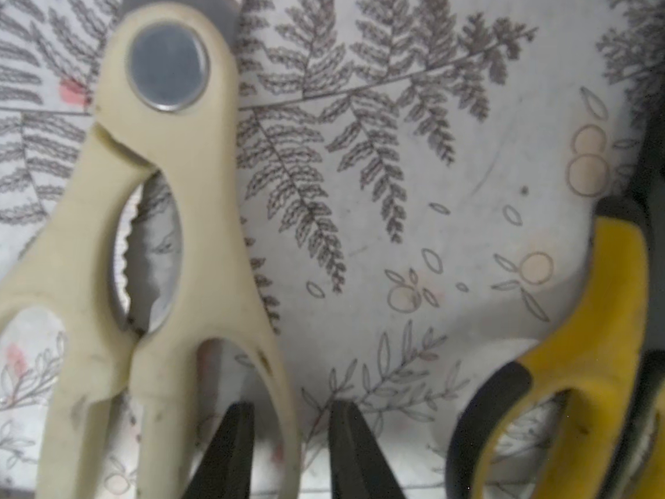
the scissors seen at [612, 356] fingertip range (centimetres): 8
